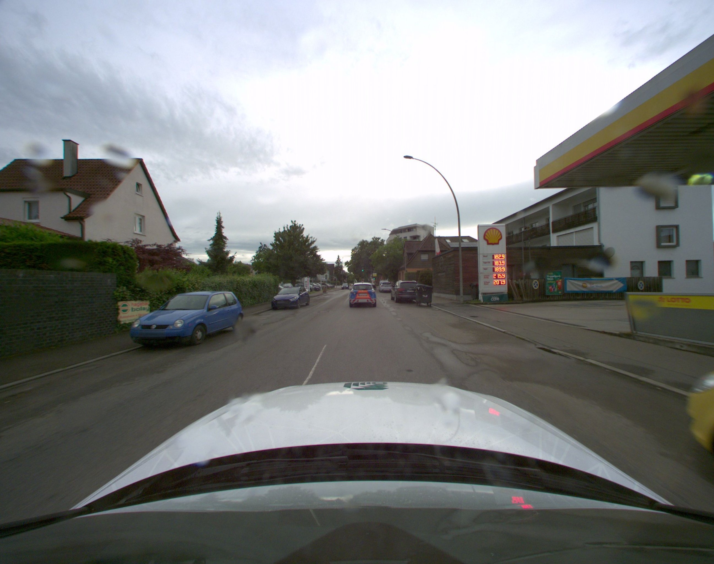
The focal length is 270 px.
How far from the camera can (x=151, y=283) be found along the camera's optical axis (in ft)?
32.5

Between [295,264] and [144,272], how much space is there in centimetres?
1959

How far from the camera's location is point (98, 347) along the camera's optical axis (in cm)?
699

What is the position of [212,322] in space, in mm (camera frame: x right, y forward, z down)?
(-4519, 8094, 1248)

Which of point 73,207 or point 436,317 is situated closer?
point 436,317

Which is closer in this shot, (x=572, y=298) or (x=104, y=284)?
(x=104, y=284)

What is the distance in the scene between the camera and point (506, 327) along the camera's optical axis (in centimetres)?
898

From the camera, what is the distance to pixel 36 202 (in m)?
15.8

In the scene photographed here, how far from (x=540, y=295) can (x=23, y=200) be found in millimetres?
32170

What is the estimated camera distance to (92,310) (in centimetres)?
792

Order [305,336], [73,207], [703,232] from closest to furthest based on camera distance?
[305,336]
[73,207]
[703,232]

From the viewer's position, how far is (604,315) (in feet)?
34.5

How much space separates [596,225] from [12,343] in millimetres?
30393

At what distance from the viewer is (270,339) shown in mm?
7825

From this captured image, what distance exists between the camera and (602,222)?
20.1m

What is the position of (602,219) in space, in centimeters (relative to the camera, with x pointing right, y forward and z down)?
(1807, 2009, -455)

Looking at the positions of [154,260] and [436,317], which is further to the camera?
[154,260]

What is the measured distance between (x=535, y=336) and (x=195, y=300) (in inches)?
422

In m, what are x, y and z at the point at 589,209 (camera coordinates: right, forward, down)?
(18.02, 21.18, -5.55)

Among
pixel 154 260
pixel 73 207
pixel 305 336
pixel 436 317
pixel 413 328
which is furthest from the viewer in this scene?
pixel 73 207

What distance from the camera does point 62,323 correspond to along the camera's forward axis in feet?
23.2

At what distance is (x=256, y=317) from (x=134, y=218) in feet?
45.8

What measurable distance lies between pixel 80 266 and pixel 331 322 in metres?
8.22
